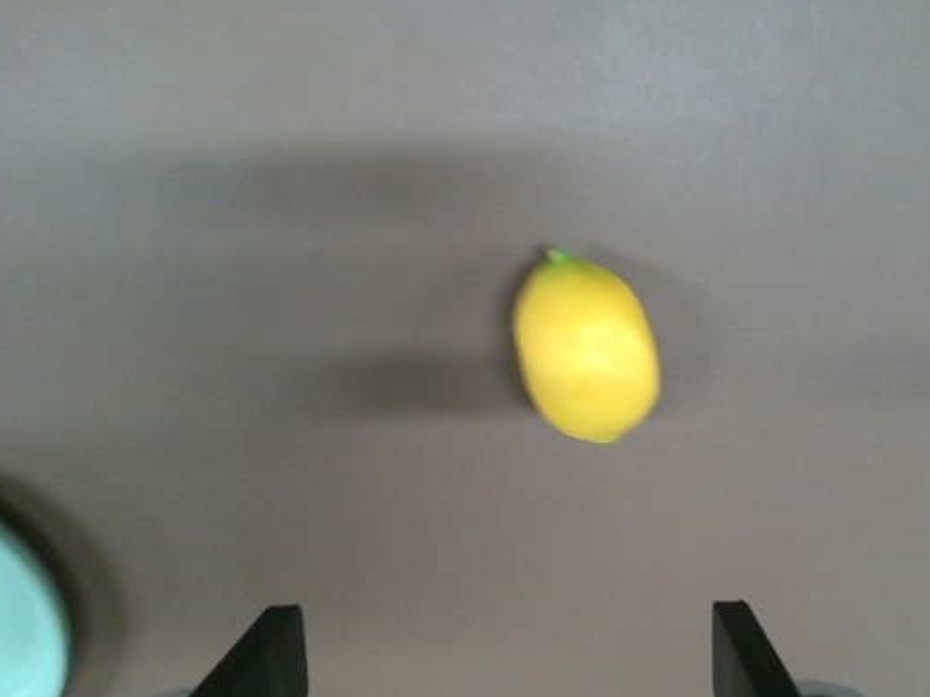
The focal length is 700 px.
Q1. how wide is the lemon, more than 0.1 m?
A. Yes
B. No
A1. B

